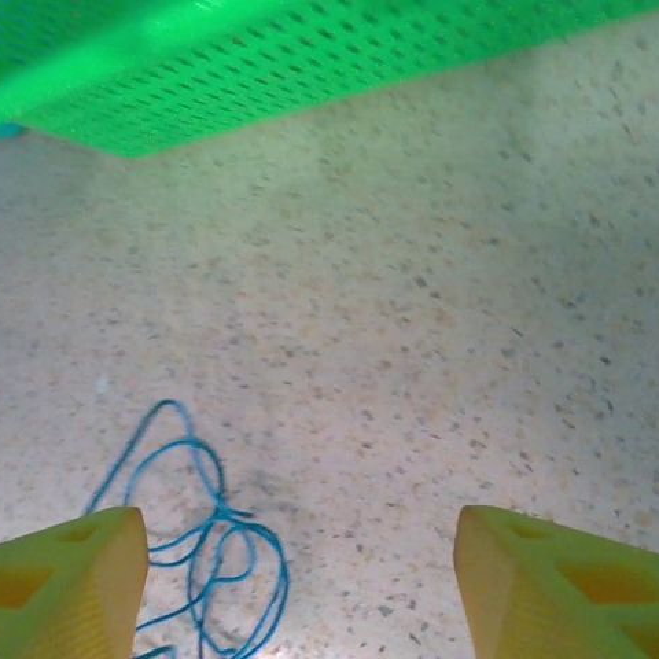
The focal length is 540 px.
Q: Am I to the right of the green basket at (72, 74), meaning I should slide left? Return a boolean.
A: true
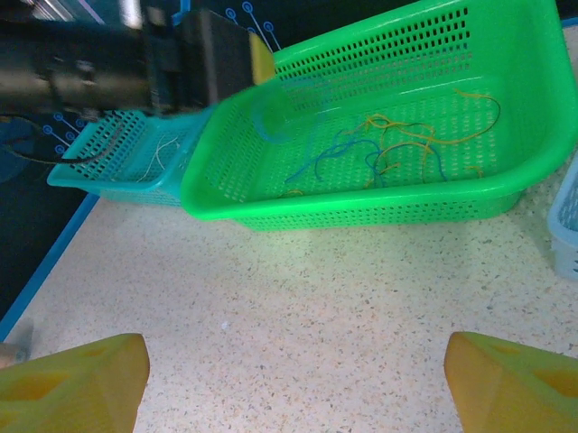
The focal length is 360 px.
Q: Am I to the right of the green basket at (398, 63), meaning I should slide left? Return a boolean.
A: false
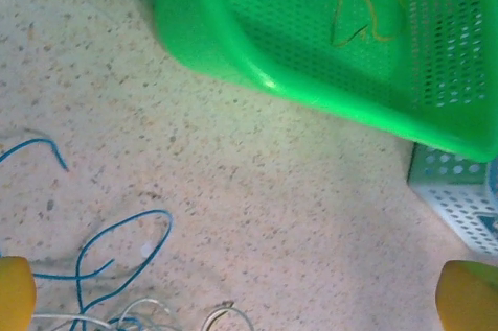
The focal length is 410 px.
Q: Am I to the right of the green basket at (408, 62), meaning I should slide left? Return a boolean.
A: false
